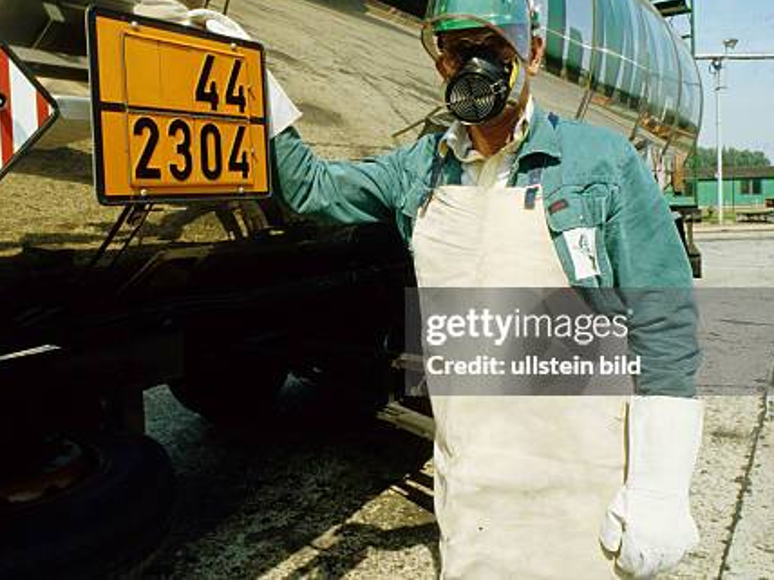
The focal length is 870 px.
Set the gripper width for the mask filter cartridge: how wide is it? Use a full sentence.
The physical width of the mask filter cartridge comes out to 0.10 m.
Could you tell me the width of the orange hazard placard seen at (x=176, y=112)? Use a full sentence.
The real width of the orange hazard placard seen at (x=176, y=112) is roughly 0.41 m.
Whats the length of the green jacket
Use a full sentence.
The span of the green jacket along its longest direction is 0.74 m.
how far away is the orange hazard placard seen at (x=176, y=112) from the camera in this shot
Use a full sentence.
From where the picture was taken, the orange hazard placard seen at (x=176, y=112) is about 1.43 m away.
